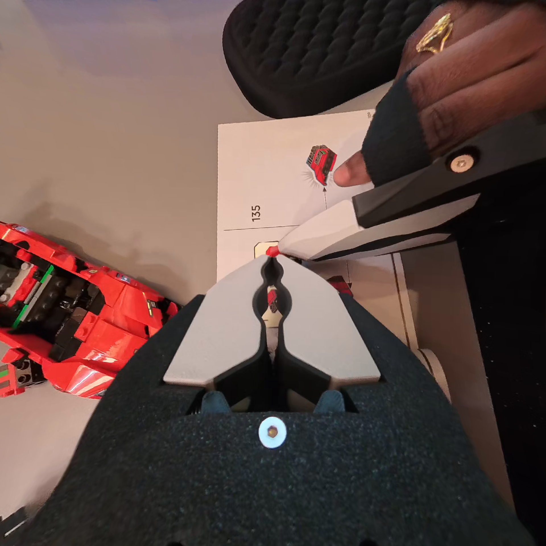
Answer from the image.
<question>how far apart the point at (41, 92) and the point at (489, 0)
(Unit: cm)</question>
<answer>33.1</answer>
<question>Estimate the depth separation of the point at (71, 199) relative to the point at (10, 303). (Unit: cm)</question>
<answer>3.4</answer>
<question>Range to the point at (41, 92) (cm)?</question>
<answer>21.5</answer>
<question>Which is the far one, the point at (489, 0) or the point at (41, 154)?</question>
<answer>point at (41, 154)</answer>
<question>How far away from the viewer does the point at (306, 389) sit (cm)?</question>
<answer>7.1</answer>
